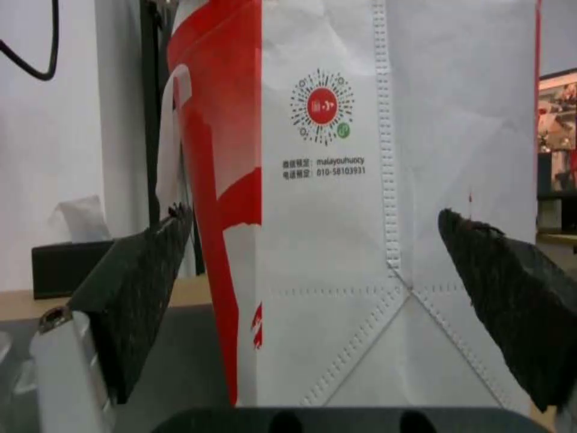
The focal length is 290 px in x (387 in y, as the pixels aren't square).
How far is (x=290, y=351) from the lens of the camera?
19.9 cm

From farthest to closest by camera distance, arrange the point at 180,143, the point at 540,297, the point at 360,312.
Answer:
the point at 180,143, the point at 360,312, the point at 540,297

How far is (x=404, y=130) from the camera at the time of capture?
209mm

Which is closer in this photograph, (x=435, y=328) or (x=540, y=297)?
(x=540, y=297)

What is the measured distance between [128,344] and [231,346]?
0.15 meters

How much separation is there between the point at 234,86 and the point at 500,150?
0.20 metres

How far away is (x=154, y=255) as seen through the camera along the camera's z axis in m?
0.09

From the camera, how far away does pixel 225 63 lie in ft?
0.74

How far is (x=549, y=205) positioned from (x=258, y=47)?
1385 mm

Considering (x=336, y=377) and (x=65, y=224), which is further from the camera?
(x=65, y=224)

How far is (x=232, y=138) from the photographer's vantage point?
8.60 inches

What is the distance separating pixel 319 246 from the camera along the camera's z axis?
19.8cm

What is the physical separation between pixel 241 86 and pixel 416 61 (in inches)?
5.11

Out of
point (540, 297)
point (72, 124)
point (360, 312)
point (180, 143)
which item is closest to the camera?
point (540, 297)

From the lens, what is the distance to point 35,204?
32.00 inches

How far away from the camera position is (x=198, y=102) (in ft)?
0.80

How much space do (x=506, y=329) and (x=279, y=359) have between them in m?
0.14

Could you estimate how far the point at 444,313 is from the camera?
0.669ft

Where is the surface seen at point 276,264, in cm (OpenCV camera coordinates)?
(-1.0, 2.5, 20.0)

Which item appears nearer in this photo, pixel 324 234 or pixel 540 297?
pixel 540 297

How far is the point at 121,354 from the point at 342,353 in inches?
5.95

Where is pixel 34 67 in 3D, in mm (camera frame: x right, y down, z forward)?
(-710, -309, 802)

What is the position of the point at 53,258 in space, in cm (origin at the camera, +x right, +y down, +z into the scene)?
(-57.1, 7.7, 69.6)
